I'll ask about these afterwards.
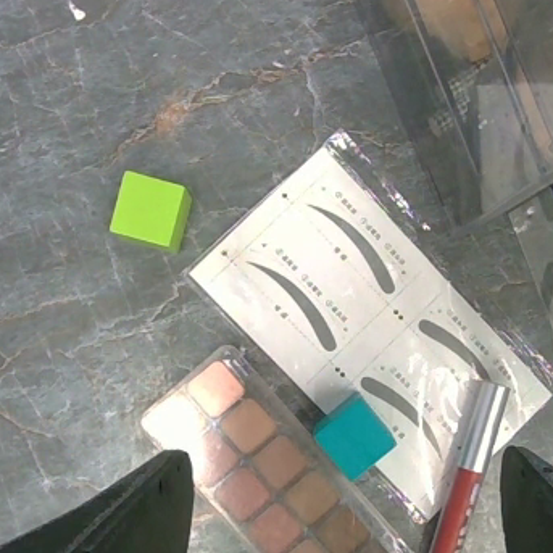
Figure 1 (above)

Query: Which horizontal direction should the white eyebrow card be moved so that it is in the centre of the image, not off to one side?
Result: left
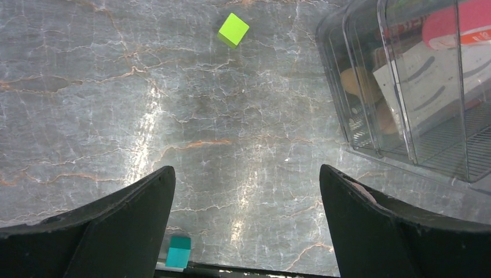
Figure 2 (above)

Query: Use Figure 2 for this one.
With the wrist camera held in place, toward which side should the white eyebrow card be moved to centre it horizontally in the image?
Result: left
